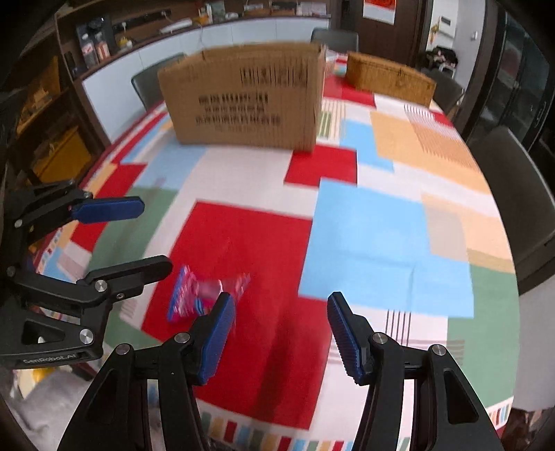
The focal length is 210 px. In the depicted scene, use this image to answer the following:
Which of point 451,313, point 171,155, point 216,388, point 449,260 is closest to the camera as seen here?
point 216,388

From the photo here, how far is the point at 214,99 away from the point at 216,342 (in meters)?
0.29

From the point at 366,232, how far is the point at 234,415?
23.1 cm

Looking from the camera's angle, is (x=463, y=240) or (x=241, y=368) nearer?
(x=241, y=368)

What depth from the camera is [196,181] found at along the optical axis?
27.9 centimetres

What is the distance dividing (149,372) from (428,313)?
0.785 feet

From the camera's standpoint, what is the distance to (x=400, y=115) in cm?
38.3

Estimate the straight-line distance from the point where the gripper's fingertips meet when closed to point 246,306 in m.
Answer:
0.07

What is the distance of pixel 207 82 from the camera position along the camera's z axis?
0.21 meters

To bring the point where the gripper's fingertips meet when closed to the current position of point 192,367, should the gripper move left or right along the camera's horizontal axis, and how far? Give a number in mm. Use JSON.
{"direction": "left", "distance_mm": 33}

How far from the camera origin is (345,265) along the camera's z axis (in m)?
0.21

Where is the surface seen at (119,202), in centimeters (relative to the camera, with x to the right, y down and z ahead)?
(-11.4, -2.6, 11.9)

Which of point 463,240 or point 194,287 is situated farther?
point 463,240

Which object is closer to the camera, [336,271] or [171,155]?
[336,271]

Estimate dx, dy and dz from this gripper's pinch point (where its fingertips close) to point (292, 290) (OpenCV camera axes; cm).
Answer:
(1.0, 1.1, 7.0)

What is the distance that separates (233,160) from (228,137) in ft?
0.14

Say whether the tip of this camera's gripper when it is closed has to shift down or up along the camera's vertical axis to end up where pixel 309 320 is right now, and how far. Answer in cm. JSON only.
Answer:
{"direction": "down", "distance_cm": 3.7}

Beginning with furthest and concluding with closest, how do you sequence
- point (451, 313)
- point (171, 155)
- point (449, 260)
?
point (171, 155) > point (449, 260) > point (451, 313)

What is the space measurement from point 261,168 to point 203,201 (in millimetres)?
92

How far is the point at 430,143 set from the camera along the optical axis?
13.01 inches

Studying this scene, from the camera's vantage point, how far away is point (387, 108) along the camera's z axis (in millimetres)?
400

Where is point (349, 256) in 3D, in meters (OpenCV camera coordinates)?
(0.071, 0.017, 0.215)

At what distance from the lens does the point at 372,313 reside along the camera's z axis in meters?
0.18

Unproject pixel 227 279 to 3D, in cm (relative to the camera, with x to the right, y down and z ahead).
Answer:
(-5.3, 4.0, 20.6)

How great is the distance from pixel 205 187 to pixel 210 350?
0.24 metres

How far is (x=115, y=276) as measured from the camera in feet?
0.28

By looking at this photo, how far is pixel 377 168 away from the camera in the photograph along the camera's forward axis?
0.28 metres
